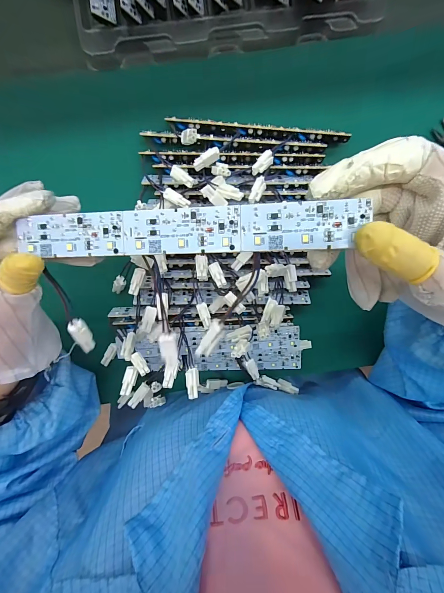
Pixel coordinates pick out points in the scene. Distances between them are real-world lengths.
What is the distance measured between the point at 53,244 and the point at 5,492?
239 millimetres

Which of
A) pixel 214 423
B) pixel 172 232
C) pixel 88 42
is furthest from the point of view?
pixel 88 42

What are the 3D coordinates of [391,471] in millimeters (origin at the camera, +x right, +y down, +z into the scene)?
(138, 142, 233)

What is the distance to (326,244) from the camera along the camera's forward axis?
0.144 metres

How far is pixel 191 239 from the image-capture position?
153 millimetres

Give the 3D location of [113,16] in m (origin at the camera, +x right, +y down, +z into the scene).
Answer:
(-0.111, -0.284, 0.292)

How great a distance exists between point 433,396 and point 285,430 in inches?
5.72

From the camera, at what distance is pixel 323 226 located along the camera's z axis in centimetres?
14.3

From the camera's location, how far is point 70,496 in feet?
0.838

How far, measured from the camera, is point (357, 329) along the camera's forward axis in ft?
1.220

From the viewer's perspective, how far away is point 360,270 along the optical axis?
0.167 meters

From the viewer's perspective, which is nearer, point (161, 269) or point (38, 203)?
point (38, 203)

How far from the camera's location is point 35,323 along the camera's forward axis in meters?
0.195

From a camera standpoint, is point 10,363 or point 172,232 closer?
point 172,232

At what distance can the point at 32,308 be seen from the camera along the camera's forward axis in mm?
185

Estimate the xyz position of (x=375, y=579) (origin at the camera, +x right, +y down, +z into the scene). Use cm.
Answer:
(8.0, 14.7, 15.0)

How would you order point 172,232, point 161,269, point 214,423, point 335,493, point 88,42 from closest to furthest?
1. point 172,232
2. point 335,493
3. point 214,423
4. point 161,269
5. point 88,42

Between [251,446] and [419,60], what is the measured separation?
775 mm

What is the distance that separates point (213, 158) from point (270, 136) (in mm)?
80

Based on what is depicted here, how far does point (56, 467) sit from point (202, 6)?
501 mm

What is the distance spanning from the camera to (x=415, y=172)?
0.132 m
